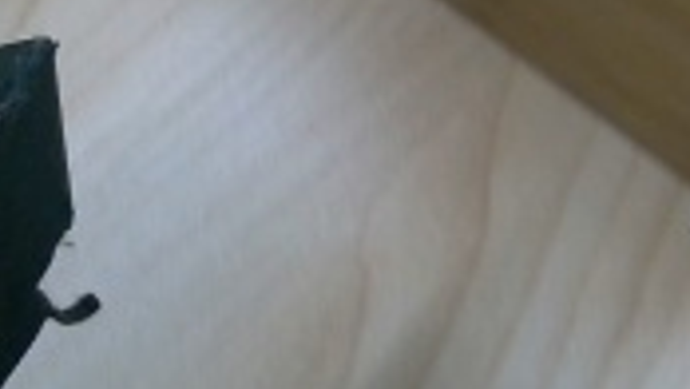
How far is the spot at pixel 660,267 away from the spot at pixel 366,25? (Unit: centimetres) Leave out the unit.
8.2
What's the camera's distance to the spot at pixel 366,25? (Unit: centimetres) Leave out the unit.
19.7
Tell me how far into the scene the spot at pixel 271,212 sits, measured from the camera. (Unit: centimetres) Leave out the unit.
17.7
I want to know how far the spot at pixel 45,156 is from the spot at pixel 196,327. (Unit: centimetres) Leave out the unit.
8.7
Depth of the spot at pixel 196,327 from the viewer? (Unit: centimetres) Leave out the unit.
16.6
